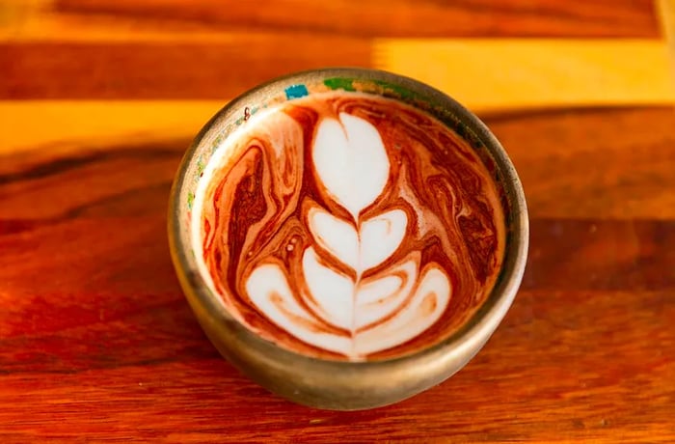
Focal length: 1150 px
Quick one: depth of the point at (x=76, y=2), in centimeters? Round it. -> 43
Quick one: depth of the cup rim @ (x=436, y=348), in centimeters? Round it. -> 29
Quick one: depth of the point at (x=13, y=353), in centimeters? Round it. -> 34
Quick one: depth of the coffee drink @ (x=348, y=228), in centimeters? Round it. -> 34
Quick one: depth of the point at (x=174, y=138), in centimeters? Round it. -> 39
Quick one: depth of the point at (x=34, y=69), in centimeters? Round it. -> 41
